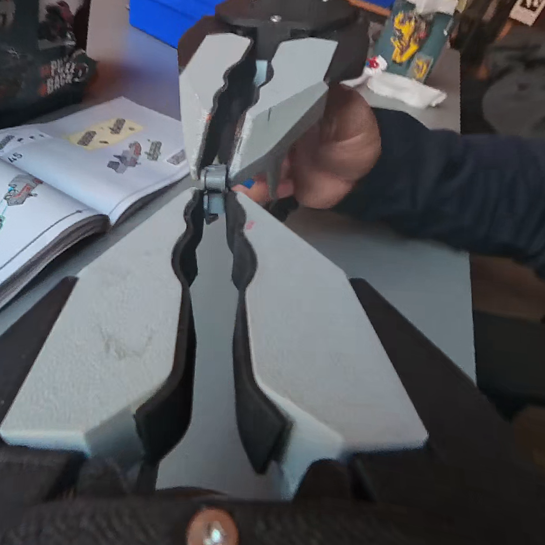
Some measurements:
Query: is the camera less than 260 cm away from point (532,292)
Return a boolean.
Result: True
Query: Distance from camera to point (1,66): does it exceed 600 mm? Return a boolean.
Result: False
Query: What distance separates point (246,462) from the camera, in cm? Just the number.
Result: 19.0
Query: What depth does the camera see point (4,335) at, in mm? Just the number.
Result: 76
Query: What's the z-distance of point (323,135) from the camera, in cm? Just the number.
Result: 25.2
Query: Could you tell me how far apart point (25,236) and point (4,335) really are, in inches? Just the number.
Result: 6.2
